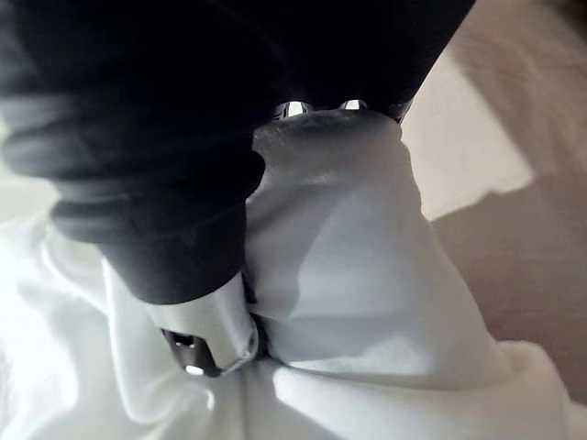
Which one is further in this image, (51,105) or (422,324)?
(422,324)

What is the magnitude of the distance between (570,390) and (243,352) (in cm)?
14.2

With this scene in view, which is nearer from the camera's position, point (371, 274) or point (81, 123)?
point (81, 123)

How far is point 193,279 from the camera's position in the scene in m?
0.071

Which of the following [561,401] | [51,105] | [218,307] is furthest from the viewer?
[561,401]

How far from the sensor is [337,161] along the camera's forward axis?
0.254 feet

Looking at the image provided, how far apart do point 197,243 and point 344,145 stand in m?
0.048

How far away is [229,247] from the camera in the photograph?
0.234 ft

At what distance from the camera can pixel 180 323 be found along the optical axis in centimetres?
7.3

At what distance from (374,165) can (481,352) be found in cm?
7.5

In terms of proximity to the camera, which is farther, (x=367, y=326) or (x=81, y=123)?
(x=367, y=326)

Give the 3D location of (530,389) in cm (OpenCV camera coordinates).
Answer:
(8.6, 5.6, 9.6)

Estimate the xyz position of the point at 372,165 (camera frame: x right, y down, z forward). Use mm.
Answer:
(25, -19, 79)

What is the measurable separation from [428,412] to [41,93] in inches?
4.97

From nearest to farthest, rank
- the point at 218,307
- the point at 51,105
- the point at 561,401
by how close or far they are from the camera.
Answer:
1. the point at 51,105
2. the point at 218,307
3. the point at 561,401

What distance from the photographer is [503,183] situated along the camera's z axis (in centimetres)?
19.9

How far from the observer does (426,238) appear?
9.4 centimetres

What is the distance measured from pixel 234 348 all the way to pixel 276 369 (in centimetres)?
2.3

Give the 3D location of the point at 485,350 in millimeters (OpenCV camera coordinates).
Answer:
(69, 42, 96)

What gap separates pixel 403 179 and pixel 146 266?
0.077 meters

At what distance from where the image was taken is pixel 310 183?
0.253ft

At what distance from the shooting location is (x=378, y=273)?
84mm

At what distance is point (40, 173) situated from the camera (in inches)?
2.15
